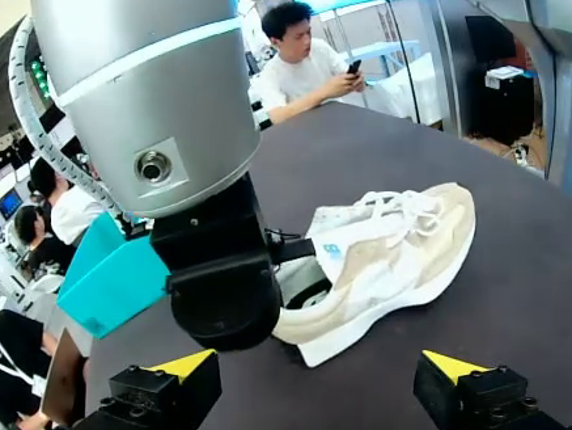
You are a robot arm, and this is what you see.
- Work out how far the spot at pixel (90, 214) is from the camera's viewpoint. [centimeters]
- approx. 121.3 cm
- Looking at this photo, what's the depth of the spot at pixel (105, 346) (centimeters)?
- approx. 45.6 cm
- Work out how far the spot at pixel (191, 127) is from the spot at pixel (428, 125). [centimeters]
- approx. 224.6 cm
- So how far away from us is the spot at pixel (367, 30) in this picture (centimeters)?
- approx. 331.7 cm
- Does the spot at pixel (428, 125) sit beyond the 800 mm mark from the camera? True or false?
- true
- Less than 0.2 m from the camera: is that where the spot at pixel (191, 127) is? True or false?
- true
